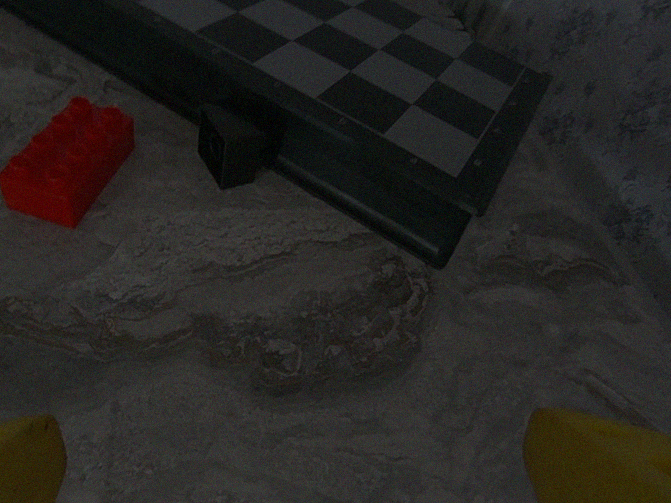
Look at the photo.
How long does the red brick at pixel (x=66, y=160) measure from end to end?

close to 6.3 cm

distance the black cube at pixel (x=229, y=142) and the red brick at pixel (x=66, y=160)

My estimate is 7.2 cm.

